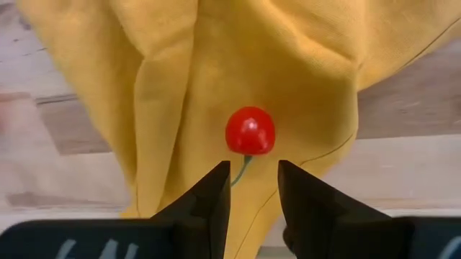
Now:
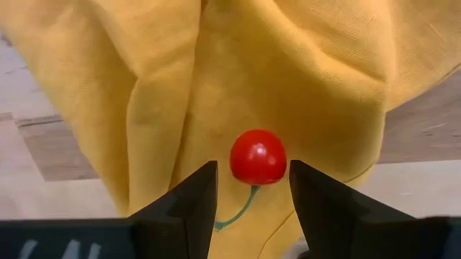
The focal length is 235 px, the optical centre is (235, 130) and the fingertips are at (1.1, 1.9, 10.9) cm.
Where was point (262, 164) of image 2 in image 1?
[253, 137]
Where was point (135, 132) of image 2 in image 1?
[141, 108]
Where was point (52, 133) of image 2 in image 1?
[66, 110]
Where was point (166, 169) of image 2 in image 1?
[169, 140]
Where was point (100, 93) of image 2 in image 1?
[110, 72]
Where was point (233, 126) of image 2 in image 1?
[228, 102]
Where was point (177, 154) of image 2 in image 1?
[179, 127]
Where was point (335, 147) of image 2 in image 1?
[317, 121]
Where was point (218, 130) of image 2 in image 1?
[215, 105]
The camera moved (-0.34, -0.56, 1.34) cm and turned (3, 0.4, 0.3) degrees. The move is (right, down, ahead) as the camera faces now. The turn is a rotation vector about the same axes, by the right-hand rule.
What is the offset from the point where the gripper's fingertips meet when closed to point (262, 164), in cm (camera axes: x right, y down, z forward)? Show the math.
Same point in image 1: (253, 137)
Lens distortion: small
Corrected for the turn = (253, 137) rotated by (-3, -0.4, -0.3) degrees = (251, 149)
Shift in y = 149 - 164 = -15 px
Pixels from centre = 149 - 130 = 19 px
Depth = (focal length × move down - pixels from centre × move ahead) / shift = (235 × (-0.56) - 19 × 1.34) / (-15) = (-131.6 - 25.46) / (-15) = -157.06 / (-15) = 10.5 cm
Right of the camera = (x - centre x) × depth / focal length = (262 - 235) × 10.5 / 235 = 1.2 cm
Down from the camera = (y - centre y) × depth / focal length = (164 - 130) × 10.5 / 235 = 1.5 cm
From the fingertips = (right, down, depth) - fingertips = (1.2, 1.5, 10.5) - (1.1, 1.9, 10.9) = (0.1, -0.4, -0.4) cm
Between the fingers? yes
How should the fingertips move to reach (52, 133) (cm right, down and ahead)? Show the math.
Same point in image 1: (66, 110)
Lens distortion: small
Corrected for the turn = (66, 110) rotated by (-3, -0.4, -0.3) degrees = (64, 123)
Shift in x = 64 - 52 = 12 px
Pixels from centre = 64 - 235 = -171 px
Depth = (focal length × move right - pixels from centre × move ahead) / shift = (235 × (-0.34) - (-171) × 1.34) / 12 = (-79.9 - (-229.14)) / 12 = 149.24 / 12 = 12.4 cm
Right of the camera = (x - centre x) × depth / focal length = (52 - 235) × 12.4 / 235 = -9.7 cm
Down from the camera = (y - centre y) × depth / focal length = (133 - 130) × 12.4 / 235 = 0.2 cm
From the fingertips = (right, down, depth) - fingertips = (-9.7, 0.2, 12.4) - (1.1, 1.9, 10.9) = (-10.8, -1.7, 1.5) cm
Between the fingers? no
